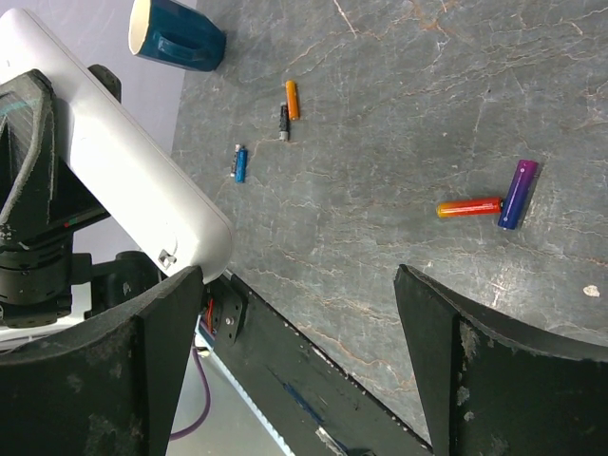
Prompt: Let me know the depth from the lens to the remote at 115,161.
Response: 14.7 cm

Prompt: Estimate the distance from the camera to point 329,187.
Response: 36.0 cm

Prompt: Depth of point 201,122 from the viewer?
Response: 57.9 cm

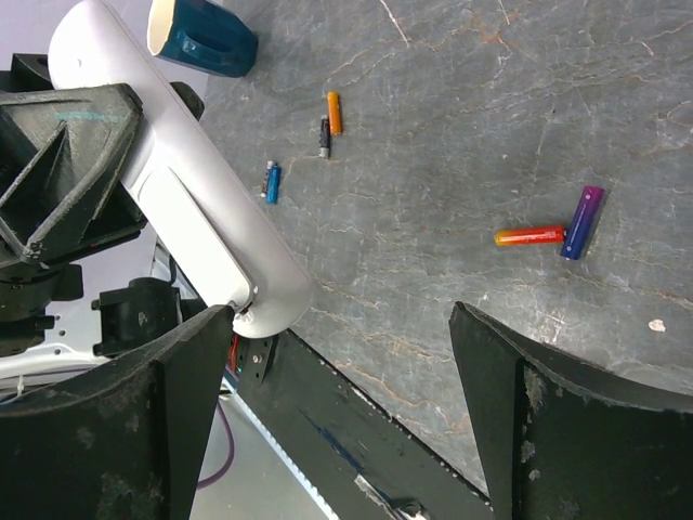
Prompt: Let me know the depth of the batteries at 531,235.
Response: 26.2 cm

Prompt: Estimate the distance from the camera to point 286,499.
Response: 43.9 cm

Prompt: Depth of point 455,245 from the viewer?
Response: 31.1 cm

